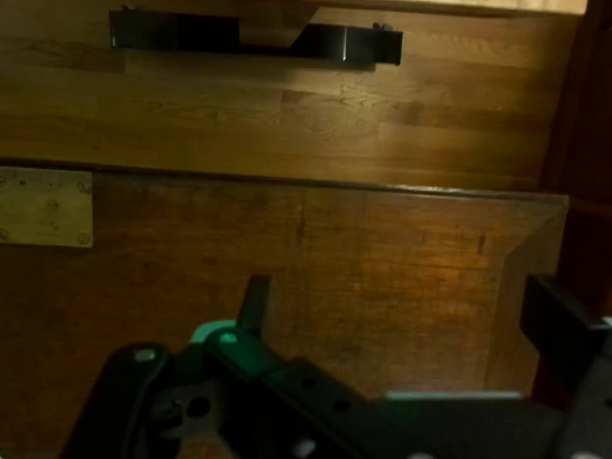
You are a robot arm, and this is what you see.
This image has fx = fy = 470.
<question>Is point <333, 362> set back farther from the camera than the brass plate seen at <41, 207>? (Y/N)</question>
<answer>Y</answer>
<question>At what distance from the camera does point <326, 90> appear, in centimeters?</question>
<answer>117.0 centimeters</answer>
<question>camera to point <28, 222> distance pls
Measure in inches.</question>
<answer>15.8 inches</answer>
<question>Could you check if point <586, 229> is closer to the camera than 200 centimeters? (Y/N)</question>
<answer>Y</answer>
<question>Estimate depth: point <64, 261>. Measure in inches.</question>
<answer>16.2 inches</answer>
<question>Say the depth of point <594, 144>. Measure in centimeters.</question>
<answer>114.1 centimeters</answer>
